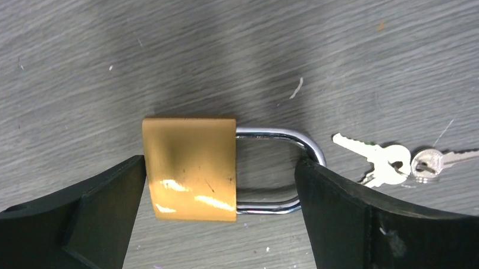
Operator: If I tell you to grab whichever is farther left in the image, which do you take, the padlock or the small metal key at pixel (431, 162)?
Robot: The padlock.
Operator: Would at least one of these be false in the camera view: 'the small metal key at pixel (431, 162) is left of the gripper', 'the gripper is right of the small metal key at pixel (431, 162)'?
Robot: Yes.
